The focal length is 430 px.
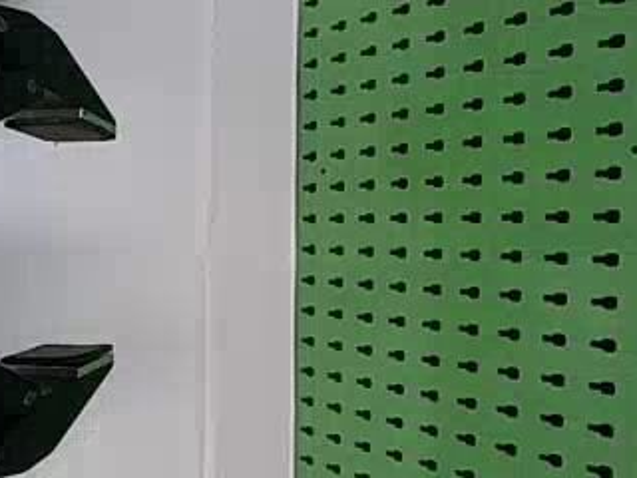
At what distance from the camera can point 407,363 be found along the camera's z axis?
624 millimetres

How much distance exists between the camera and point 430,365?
0.61 metres

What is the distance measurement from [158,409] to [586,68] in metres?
0.63

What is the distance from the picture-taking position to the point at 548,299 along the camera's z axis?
1.771ft

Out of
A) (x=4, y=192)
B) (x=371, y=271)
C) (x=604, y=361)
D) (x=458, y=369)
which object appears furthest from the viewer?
(x=371, y=271)

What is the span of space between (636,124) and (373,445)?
541 mm

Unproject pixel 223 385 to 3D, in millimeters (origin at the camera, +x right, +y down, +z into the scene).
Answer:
(-126, 196, 566)

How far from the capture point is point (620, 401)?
502 mm

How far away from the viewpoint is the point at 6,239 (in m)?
0.33

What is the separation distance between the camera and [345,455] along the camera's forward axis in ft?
2.20

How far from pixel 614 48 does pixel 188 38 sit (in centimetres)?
49.2

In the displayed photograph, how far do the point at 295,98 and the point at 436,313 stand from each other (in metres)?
0.40

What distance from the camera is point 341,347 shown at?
2.225 ft

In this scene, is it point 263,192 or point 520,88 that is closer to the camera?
point 520,88

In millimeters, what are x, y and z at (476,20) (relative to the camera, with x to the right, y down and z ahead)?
(208, -287, 573)

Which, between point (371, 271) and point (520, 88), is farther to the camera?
point (371, 271)

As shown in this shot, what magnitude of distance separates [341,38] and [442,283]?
40.2cm

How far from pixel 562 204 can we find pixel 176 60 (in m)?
0.49

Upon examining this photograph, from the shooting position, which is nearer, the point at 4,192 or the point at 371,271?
the point at 4,192

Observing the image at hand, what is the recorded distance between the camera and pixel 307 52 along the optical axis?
69.8 cm

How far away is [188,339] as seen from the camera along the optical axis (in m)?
0.51

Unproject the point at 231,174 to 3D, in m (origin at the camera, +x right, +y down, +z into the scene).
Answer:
(-0.116, -0.086, 0.572)

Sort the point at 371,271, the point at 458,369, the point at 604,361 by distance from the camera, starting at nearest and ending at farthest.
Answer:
the point at 604,361 → the point at 458,369 → the point at 371,271
